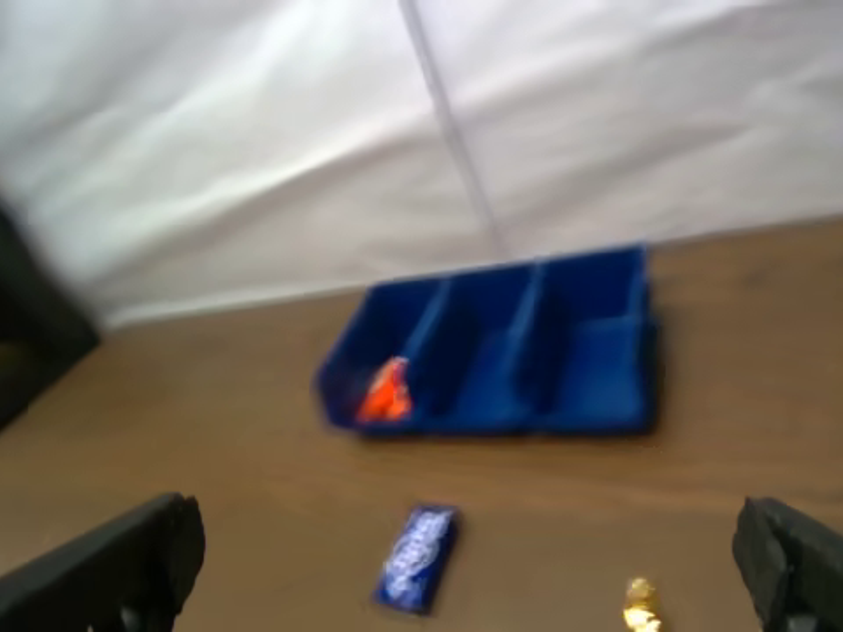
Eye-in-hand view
Relative to the jaws, the side-to-side position of the blue tray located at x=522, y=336 is 1.3 inches to the right.
To line the gripper up with the gold candy, it needs to move 3.9 inches to the right.
